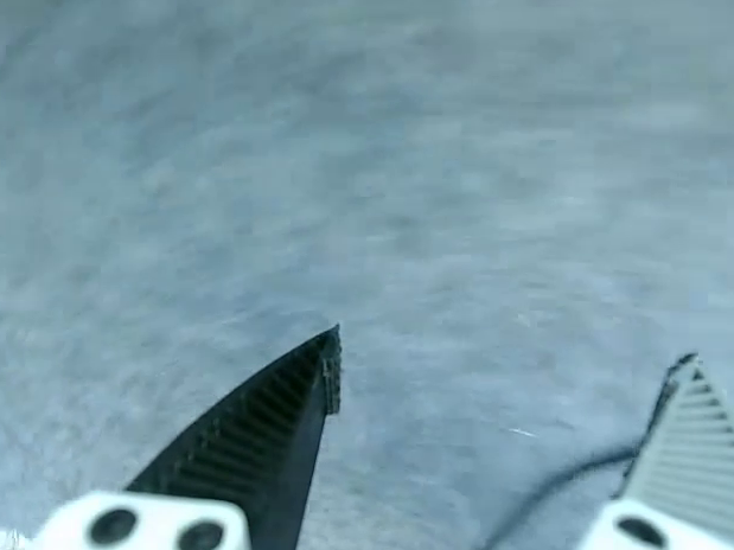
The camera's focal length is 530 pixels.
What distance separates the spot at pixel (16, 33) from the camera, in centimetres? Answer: Depth: 19.0 centimetres.
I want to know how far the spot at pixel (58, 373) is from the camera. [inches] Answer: Estimated at 9.2 inches.
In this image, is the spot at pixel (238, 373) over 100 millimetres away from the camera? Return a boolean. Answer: True
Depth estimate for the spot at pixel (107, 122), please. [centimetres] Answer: Approximately 19.6 centimetres.
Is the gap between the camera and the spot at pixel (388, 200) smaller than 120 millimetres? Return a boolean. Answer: False
